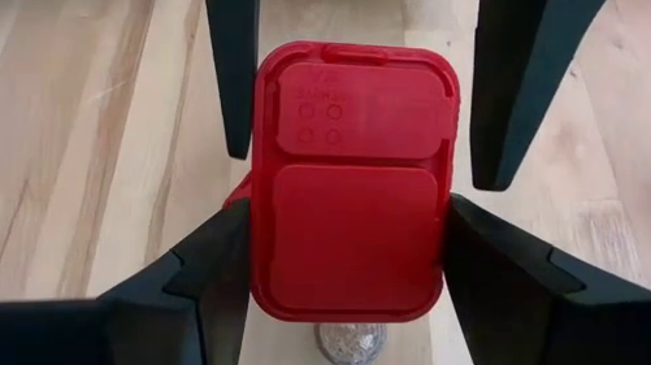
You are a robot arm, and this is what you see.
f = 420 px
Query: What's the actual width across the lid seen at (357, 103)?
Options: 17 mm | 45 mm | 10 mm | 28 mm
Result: 45 mm
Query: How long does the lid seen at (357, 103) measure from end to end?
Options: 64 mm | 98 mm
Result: 64 mm
